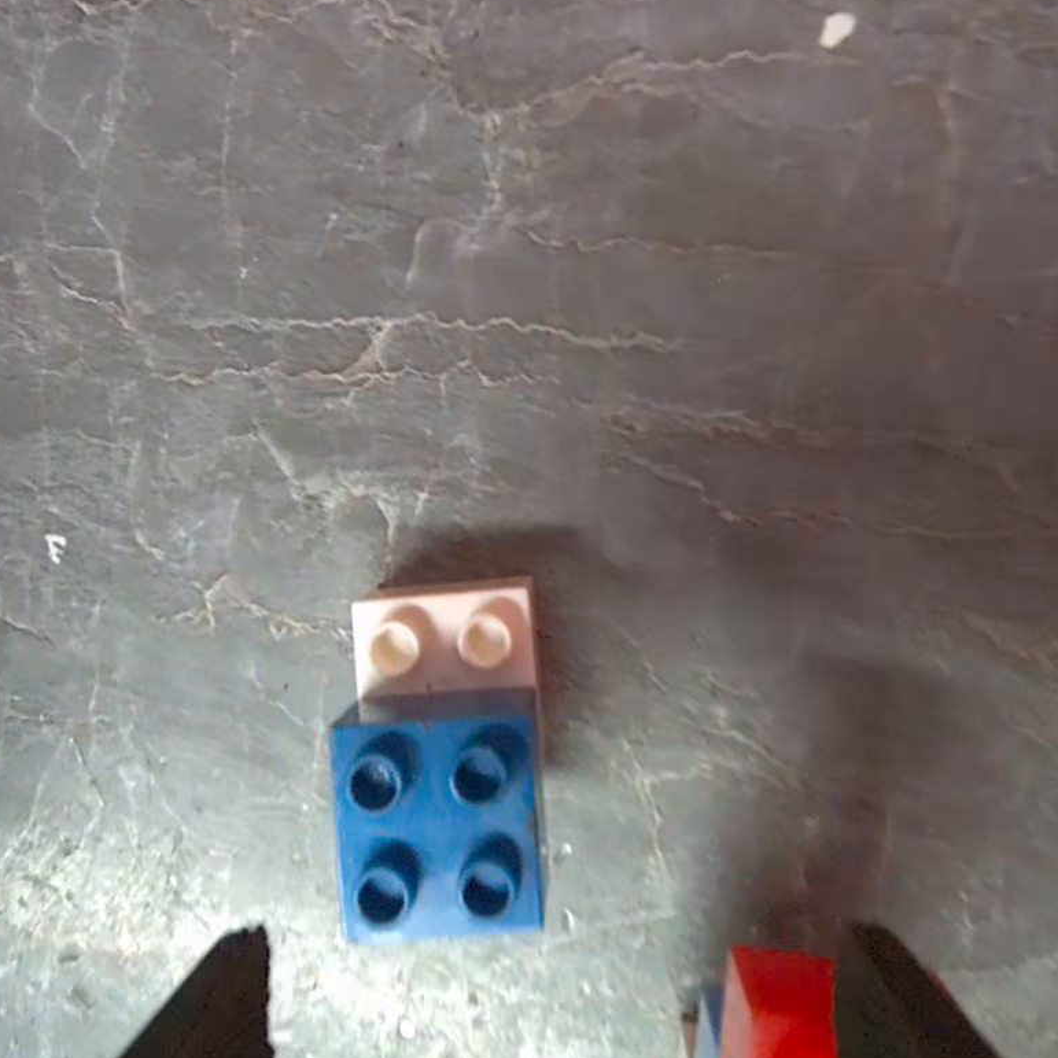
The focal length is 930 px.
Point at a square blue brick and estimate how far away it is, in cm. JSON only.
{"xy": [432, 762], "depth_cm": 14.5}
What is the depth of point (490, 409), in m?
0.185
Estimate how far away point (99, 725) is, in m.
0.186
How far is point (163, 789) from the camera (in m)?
0.186
